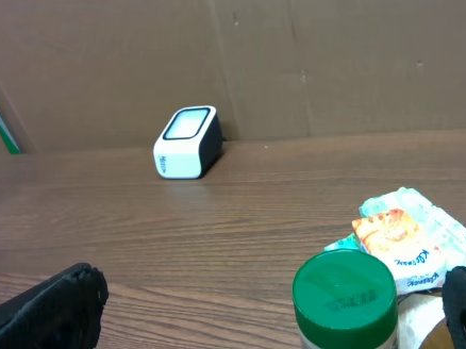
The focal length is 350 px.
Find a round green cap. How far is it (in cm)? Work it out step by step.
Location: (343, 283)
Endpoints: (293, 298), (395, 298)
Apparent size = 395 − 293 = 102 px
Real size ≈ 6.1 cm
Depth = focal length × real size ÷ apparent size = 350 × 6.1 ÷ 102 = 20.9 cm
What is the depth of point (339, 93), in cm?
60.4
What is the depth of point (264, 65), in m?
0.619
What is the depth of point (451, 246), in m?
0.310
